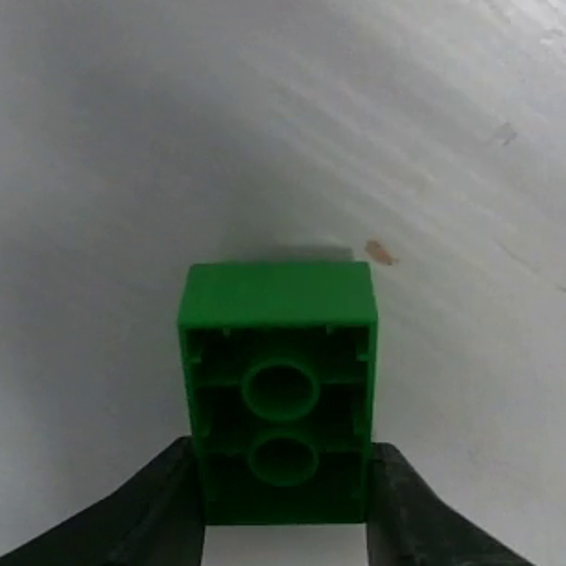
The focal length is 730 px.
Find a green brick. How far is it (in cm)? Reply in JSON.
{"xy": [275, 336], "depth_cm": 12.1}
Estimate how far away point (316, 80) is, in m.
0.12
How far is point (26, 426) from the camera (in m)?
0.15
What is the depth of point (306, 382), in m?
0.12
